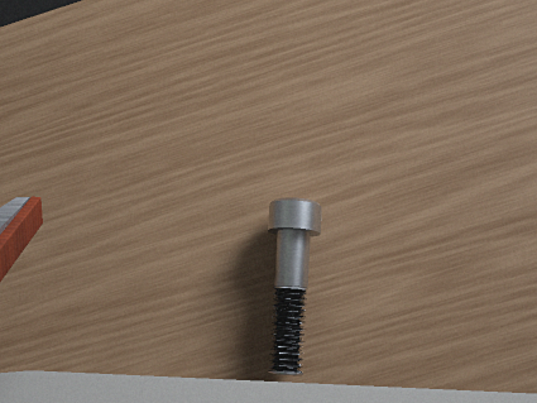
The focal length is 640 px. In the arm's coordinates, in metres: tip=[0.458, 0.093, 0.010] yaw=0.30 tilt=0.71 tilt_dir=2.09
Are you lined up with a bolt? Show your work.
Bolt: at (291, 276)
Spot straight below the gripper: (332, 252)
Gap right in the image ≈ -0.008 m
Gap up in the image ≈ -0.007 m
Image right, in the arm's axes = (cos(yaw), sin(yaw)) = (cos(0.30), sin(0.30)) = (0.955, 0.296)
Image up, in the arm's axes = (-sin(yaw), cos(yaw)) = (-0.296, 0.955)
Move = gap right × image right + gap up × image up = -0.008 × (0.955, 0.296) + (-0.007) × (-0.296, 0.955) = (-0.006, -0.009) m
Goal = tip + move = (0.458, 0.093) + (-0.006, -0.009) = (0.452, 0.084) m
Distance to move = √((-0.006)² + (-0.009)²) = 0.011 m
Lined up (within 0.02 m)? 0.011 < 0.02, so yes
